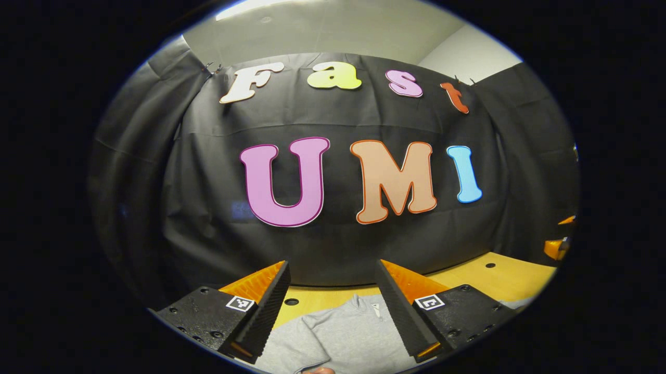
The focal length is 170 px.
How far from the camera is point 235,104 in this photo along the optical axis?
1.784 ft

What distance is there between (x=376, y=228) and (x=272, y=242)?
0.362m

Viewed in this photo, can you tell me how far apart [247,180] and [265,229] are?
0.201 metres

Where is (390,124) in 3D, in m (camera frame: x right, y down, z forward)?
(0.224, -0.287, 0.577)

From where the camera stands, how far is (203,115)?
0.499 meters

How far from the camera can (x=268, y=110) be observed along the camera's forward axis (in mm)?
557

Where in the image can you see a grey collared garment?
(343,332)

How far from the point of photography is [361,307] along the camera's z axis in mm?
376

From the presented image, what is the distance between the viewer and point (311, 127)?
55.9cm

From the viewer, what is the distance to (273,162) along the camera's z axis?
0.536m

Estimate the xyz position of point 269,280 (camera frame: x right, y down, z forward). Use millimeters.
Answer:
(-48, 79, 102)

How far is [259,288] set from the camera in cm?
8.7

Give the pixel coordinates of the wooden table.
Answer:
(499, 280)

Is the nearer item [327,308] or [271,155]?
[327,308]

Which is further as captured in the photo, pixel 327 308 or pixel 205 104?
pixel 205 104

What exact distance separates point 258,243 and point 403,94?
3.064 feet

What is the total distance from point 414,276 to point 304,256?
1.611 ft

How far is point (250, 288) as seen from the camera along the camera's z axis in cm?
8.4

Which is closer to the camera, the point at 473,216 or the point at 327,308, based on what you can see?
the point at 327,308
